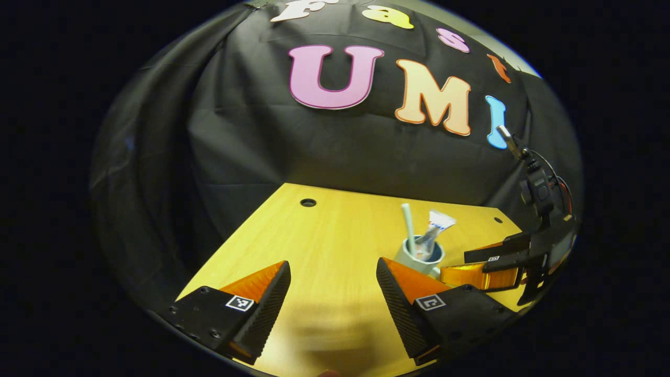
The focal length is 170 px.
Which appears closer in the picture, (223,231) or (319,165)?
(319,165)

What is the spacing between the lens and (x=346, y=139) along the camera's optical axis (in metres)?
0.562

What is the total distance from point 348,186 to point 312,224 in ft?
0.906

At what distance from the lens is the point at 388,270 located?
11.7cm

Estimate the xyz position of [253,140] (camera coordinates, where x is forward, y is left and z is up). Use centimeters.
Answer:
(55.1, 30.6, 22.0)

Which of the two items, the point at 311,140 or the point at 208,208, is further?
the point at 208,208

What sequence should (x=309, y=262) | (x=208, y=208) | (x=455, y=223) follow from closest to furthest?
1. (x=309, y=262)
2. (x=455, y=223)
3. (x=208, y=208)

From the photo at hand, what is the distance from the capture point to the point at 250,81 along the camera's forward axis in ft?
1.409

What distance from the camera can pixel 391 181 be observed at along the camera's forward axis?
2.089ft

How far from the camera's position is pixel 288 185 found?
66.0cm

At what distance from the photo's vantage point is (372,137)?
0.553 meters

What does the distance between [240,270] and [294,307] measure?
131 millimetres

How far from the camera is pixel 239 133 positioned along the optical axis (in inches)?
20.83

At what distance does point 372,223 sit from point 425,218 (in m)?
0.221

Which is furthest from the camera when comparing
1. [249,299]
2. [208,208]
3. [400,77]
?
[208,208]

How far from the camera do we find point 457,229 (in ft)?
1.545

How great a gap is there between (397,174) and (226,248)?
621 millimetres

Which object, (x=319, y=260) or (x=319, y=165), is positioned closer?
(x=319, y=260)

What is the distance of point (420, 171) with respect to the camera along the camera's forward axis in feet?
1.977

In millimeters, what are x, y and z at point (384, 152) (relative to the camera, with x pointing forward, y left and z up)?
(579, -185, 164)

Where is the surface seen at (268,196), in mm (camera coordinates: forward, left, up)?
(658, 275, -24)

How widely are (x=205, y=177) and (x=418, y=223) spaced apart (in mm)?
868

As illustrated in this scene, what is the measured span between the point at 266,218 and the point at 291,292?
26.0 cm
